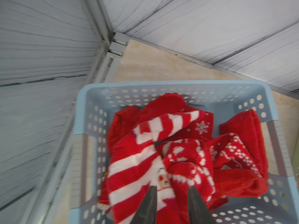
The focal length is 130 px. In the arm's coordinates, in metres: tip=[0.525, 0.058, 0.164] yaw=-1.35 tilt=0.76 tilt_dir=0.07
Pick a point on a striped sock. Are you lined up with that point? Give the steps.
Striped sock: pixel (132, 170)
Where the gripper would land if lowered straight down: (160, 176)
Gap right in the image ~ -0.038 m
Gap up in the image ~ 0.005 m
Image right, in the arm's axes = (cos(yaw), sin(yaw)) = (cos(-1.35), sin(-1.35)) = (0.219, -0.976)
Image up, in the arm's axes = (-sin(yaw), cos(yaw)) = (0.976, 0.219)
Move = gap right * image right + gap up * image up = -0.038 * (0.219, -0.976) + 0.005 * (0.976, 0.219) = (-0.003, 0.038) m
New position = tip + move = (0.525, 0.058) + (-0.003, 0.038) = (0.522, 0.096) m
Length of the move = sqrt((-0.003)**2 + 0.038**2) = 0.038 m
Lined up (within 0.02 m)? 0.038 >= 0.02, so no
